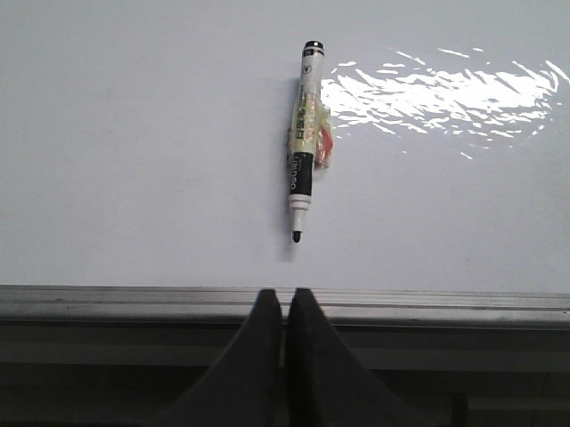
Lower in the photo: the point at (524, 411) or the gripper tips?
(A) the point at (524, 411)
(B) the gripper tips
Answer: (A)
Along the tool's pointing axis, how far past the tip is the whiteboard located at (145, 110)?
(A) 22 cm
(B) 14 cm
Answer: (A)
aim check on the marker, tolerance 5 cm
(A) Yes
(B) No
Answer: (A)
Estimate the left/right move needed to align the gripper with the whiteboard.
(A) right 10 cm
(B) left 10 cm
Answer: (B)
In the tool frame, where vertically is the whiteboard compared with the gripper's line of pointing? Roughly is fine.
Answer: Up 2 cm
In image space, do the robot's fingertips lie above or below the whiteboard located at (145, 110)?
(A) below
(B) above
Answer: (A)
